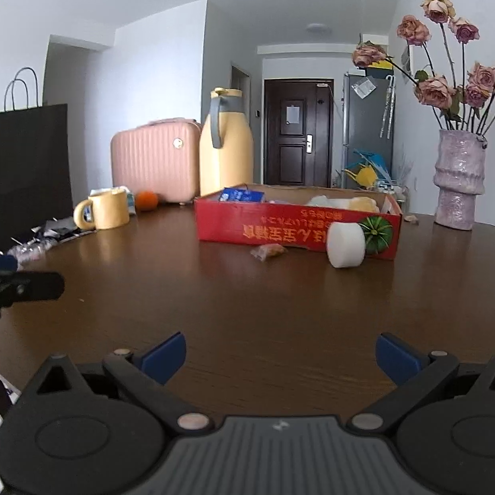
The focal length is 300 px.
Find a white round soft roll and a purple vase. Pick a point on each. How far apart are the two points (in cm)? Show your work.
White round soft roll: pixel (346, 238), depth ≈ 35.4 cm
Purple vase: pixel (459, 177), depth ≈ 56.9 cm
Gap across the image ≈ 36.7 cm
Depth gap = 56.9 − 35.4 = 21.5 cm
Distance = √(gap across the image² + depth gap²) = √(36.7² + 21.5²) = 42.5 cm
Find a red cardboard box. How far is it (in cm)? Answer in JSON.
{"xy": [293, 224], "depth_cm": 42.9}
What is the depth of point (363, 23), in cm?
254.3
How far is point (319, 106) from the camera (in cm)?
429.5
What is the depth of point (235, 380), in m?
0.20
